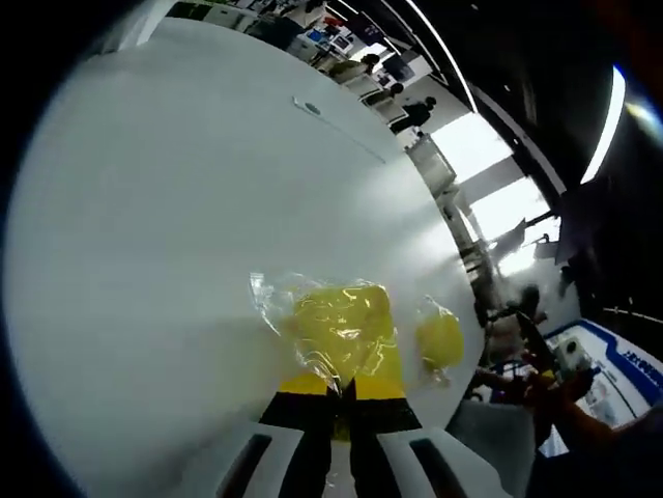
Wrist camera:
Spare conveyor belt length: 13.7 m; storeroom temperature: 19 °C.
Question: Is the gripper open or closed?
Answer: The gripper looks closed, or very nearly so.

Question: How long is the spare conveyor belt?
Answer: 13.7 m

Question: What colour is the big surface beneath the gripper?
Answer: White

Question: Could you figure out which of the spot at (355, 390) and the white table at (186, 228) is farther away?
Answer: white table at (186, 228)

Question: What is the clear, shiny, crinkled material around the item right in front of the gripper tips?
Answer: Clear plastic wrapping

